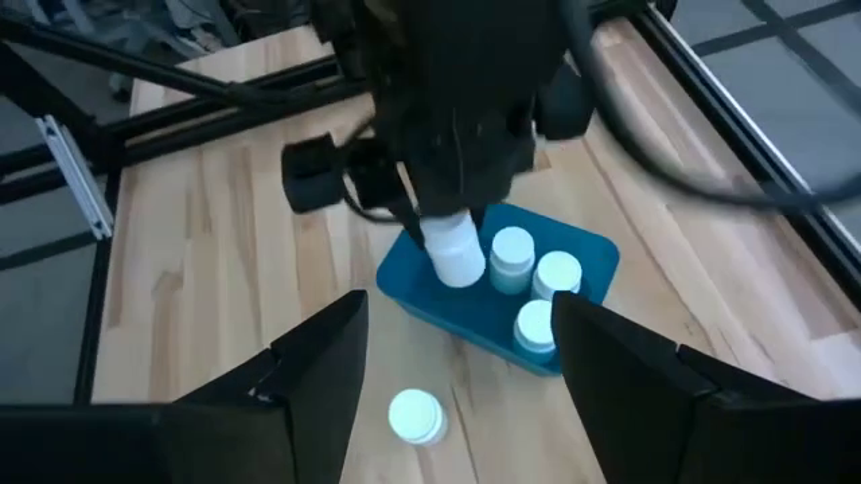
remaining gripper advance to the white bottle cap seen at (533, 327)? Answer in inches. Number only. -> 7.9
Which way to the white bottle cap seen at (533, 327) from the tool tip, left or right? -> right
